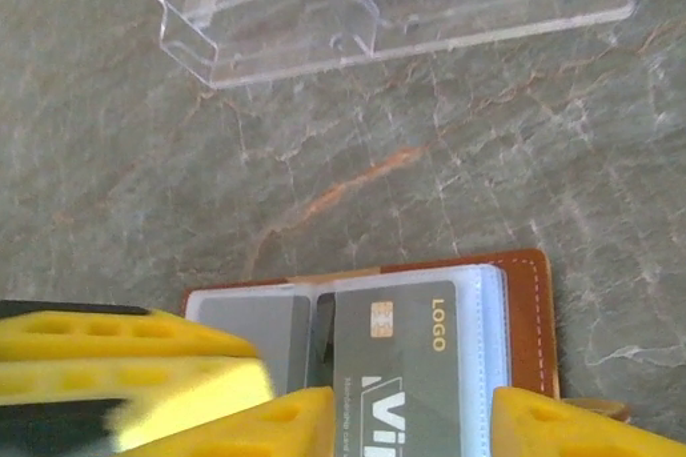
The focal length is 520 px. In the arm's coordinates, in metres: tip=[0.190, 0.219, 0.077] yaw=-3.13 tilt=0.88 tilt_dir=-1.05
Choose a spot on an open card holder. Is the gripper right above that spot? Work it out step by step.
Open card holder: pixel (530, 325)
Going straight down, the gripper lands at: (535, 396)
Offset right in the picture ~ 0.001 m
Offset up in the picture ~ 0.020 m
Picture right, in the arm's axes = (cos(yaw), sin(yaw)) = (cos(-3.13), sin(-3.13)) = (-1.000, -0.012)
Picture up, in the arm's axes = (-sin(yaw), cos(yaw)) = (0.012, -1.000)
Move = offset right * picture right + offset up * picture up = 0.001 * (-1.000, -0.012) + 0.020 * (0.012, -1.000) = (-0.001, -0.020) m
Target = tip + move = (0.190, 0.219) + (-0.001, -0.020) = (0.189, 0.199) m
Length of the move = sqrt((-0.001)**2 + (-0.020)**2) = 0.02002 m
Lined up (within 0.02 m)? 0.02002 >= 0.02, so no
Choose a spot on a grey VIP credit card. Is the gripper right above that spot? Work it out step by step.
Grey VIP credit card: pixel (405, 361)
Going straight down, the gripper lands at: (535, 396)
Offset right in the picture ~ -0.033 m
Offset up in the picture ~ 0.010 m
Picture right, in the arm's axes = (cos(yaw), sin(yaw)) = (cos(-3.13), sin(-3.13)) = (-1.000, -0.012)
Picture up, in the arm's axes = (-sin(yaw), cos(yaw)) = (0.012, -1.000)
Move = offset right * picture right + offset up * picture up = -0.033 * (-1.000, -0.012) + 0.010 * (0.012, -1.000) = (0.033, -0.010) m
Target = tip + move = (0.190, 0.219) + (0.033, -0.010) = (0.223, 0.209) m
Length of the move = sqrt(0.033**2 + (-0.010)**2) = 0.034 m
Lined up (within 0.02 m)? 0.034 >= 0.02, so no
